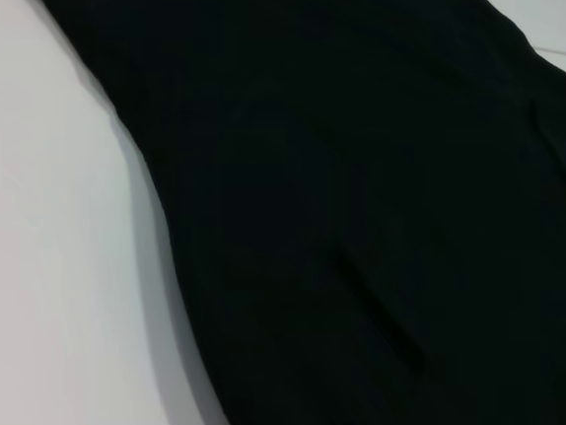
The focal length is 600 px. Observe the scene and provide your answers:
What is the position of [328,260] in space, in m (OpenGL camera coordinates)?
(0.021, -0.023, -0.279)

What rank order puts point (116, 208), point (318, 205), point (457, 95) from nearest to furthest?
point (116, 208), point (318, 205), point (457, 95)

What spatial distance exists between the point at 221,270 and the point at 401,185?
15.0cm

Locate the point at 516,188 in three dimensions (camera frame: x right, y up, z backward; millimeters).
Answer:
(160, 16, -415)

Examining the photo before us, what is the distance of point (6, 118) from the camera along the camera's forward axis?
0.257m

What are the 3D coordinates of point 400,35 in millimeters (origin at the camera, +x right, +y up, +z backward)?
(97, 146, -498)

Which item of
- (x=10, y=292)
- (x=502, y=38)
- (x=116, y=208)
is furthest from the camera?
(x=502, y=38)

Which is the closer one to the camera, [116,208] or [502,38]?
[116,208]

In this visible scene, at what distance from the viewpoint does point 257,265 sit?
25.5 cm

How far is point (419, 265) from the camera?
0.312m

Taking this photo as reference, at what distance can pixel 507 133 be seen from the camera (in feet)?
1.530

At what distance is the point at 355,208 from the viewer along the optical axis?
316mm

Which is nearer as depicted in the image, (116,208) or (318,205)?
(116,208)

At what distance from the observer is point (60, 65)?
296mm

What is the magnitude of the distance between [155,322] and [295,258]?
2.87 inches

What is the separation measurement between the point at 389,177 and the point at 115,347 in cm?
20.2

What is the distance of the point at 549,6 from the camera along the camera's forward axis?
32.34 inches

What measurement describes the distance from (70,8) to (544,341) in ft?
0.999

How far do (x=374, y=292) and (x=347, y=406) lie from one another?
0.209ft

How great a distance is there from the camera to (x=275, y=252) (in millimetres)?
265

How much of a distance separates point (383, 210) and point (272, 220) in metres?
0.077

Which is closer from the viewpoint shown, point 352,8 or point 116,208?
point 116,208

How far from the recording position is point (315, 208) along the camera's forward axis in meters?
0.298
